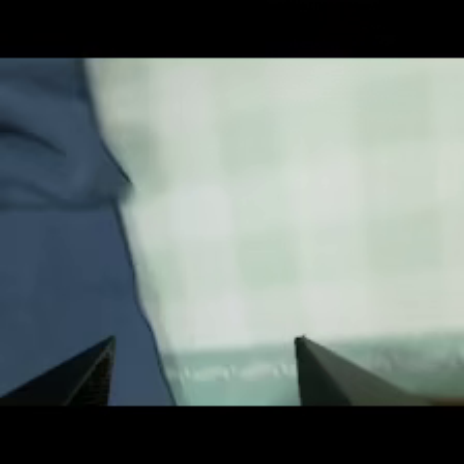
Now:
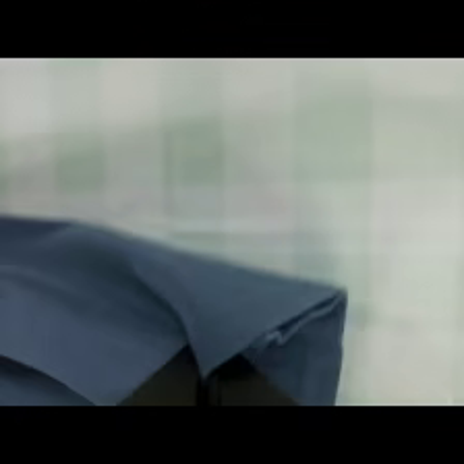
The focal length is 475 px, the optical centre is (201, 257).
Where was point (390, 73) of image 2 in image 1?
out of view
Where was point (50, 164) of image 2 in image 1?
out of view
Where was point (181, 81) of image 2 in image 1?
out of view
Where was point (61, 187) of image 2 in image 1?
out of view
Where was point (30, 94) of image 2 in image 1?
out of view
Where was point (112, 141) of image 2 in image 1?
out of view
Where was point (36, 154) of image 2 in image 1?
out of view
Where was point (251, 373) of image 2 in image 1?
on the gripper
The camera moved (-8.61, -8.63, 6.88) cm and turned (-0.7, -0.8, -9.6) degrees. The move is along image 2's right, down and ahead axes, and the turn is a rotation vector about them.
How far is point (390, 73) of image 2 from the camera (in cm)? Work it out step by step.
Same point in image 1: out of view, so can't triangulate
Depth ≈ 23.5 cm
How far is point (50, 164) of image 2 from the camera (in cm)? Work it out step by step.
Same point in image 1: out of view, so can't triangulate
Depth ≈ 31.8 cm
